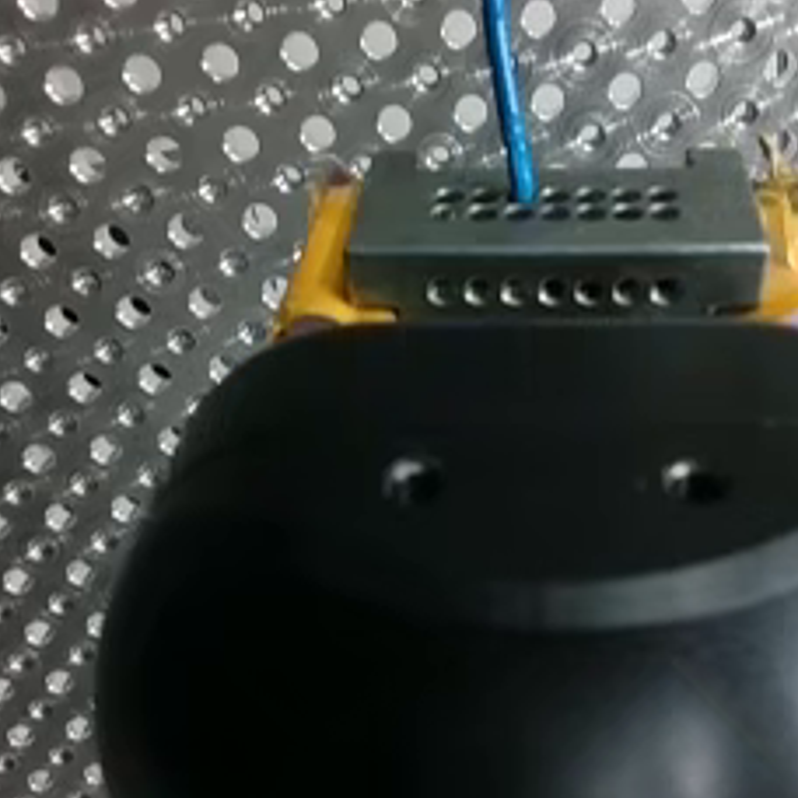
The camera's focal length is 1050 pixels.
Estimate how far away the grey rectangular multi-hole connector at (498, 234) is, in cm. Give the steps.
Real span ≈ 4.9 cm
Endpoints: (351, 236), (760, 232)
Span in the image = sqrt((760 - 351)^2 + (236 - 232)^2) = 409 px
Distance = focal length * real span / span in the image = 1050 * 4.9 / 409 = 12.6 cm
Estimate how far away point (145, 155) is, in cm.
27.5
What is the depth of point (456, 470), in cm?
7.6
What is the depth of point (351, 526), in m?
0.07
